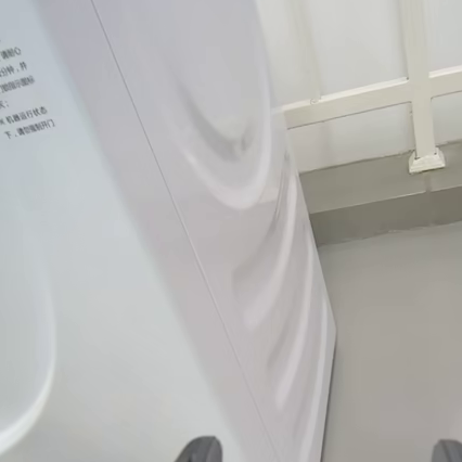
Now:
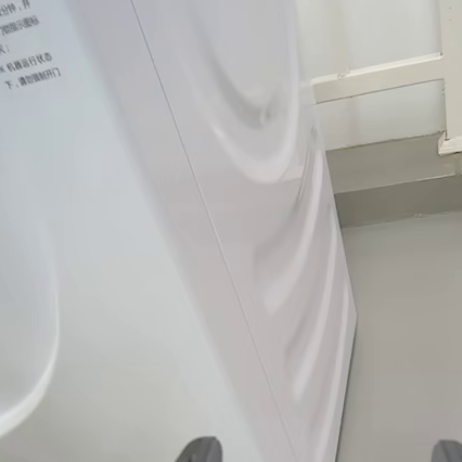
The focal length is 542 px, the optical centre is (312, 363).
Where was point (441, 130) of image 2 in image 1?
[411, 149]
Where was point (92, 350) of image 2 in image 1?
[87, 369]
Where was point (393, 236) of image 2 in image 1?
[369, 251]
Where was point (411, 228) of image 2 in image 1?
[387, 242]
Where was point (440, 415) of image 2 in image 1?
[423, 417]
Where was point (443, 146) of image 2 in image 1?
[413, 165]
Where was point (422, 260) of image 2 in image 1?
[398, 273]
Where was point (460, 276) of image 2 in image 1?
[434, 287]
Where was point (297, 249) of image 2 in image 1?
[275, 269]
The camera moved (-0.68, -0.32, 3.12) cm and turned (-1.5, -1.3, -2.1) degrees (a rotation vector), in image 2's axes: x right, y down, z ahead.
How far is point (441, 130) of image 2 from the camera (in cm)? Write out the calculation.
In image 1: (411, 149)
Lens distortion: small
Without the rotation = (411, 149) rotated by (1.5, 1.3, 2.1) degrees = (433, 135)
Parallax in x = 433 - 441 = -8 px, too small to triangulate
Depth by eye: about 109.8 cm
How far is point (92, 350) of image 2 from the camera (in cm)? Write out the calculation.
In image 1: (87, 369)
Lens distortion: small
Without the rotation = (87, 369) rotated by (1.5, 1.3, 2.1) degrees = (101, 347)
Parallax in x = 101 - 92 = 9 px, too small to triangulate
Depth by eye: about 34.3 cm
